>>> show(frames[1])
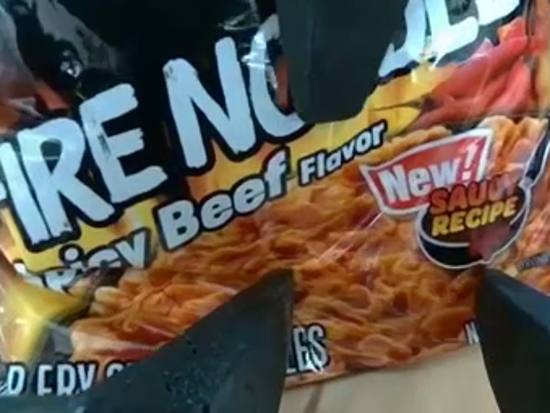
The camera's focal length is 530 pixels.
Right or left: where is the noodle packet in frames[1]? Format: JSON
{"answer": "left"}
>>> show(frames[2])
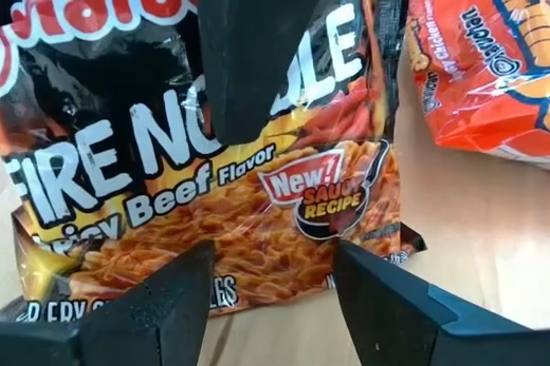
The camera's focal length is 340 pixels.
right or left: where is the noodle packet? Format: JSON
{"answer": "left"}
